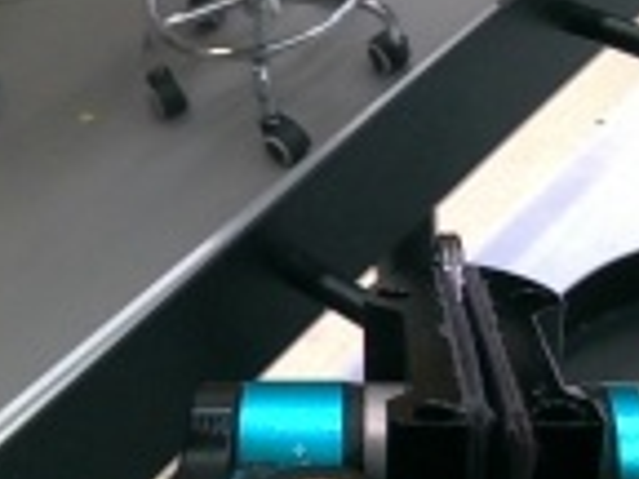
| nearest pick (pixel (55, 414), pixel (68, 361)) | pixel (55, 414) |
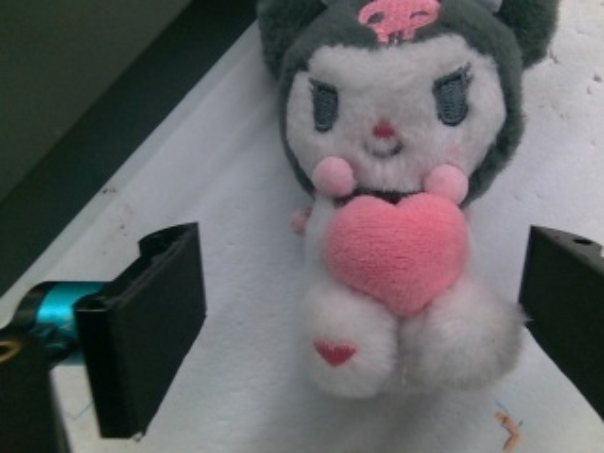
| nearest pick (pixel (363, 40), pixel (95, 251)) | pixel (363, 40) |
